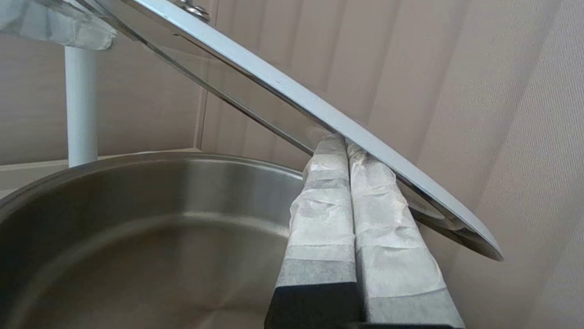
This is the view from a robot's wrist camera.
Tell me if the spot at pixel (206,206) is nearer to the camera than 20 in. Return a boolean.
true
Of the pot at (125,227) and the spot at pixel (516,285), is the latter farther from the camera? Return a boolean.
false
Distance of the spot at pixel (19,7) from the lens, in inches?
I'd say 8.0 in.
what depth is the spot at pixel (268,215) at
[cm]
43.3 cm, roughly.
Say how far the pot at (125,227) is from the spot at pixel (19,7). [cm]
approx 24.0 cm
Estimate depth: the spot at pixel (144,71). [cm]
It's roughly 61.5 cm from the lens.
